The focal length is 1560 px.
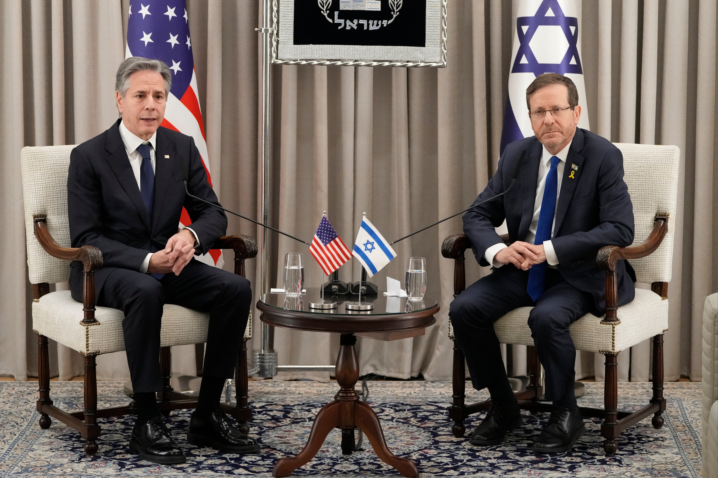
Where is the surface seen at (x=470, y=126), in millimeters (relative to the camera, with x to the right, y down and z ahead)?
(569, -576, 7965)

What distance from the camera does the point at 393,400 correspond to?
714cm

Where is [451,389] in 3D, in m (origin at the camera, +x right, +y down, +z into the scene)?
(0.45, 0.73, 7.55)

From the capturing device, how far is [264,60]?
746cm

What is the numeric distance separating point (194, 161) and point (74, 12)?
1.60 metres

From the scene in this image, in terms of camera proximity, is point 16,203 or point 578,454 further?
point 16,203

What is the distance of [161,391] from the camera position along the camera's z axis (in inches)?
233

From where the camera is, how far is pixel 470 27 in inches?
310

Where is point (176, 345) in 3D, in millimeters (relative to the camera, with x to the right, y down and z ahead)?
(-749, 438, 6375)

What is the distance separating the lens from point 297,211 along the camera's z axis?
7.97 metres

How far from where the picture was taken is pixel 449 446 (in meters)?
5.83

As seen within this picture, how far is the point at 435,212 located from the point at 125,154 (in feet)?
8.13

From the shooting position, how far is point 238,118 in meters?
7.89

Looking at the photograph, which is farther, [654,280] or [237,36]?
[237,36]

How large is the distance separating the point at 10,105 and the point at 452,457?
3287mm

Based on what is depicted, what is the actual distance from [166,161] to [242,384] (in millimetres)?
940

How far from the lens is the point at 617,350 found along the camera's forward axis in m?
5.51

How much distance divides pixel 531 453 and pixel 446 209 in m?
2.37

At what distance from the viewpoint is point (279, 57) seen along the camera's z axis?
23.4ft

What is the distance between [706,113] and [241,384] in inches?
114

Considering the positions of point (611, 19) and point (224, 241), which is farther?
point (611, 19)
